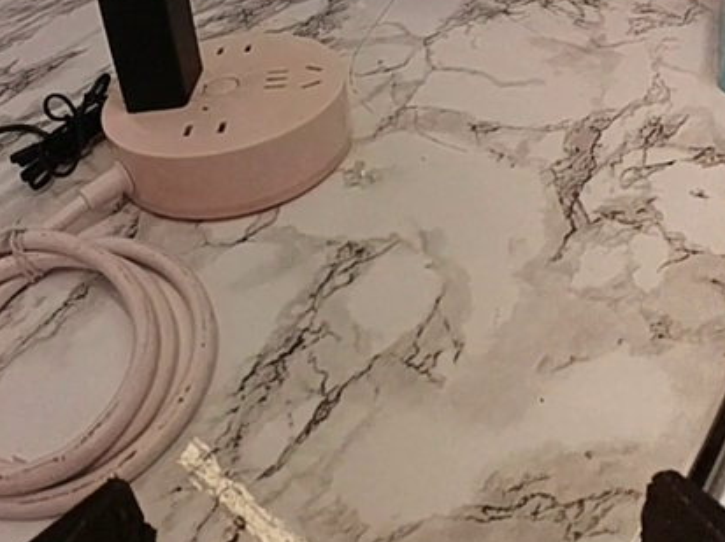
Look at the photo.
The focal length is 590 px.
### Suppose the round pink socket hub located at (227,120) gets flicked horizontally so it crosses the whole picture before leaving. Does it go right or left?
right

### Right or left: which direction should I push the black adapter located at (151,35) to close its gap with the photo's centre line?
right

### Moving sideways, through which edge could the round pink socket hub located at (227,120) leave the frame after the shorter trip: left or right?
left

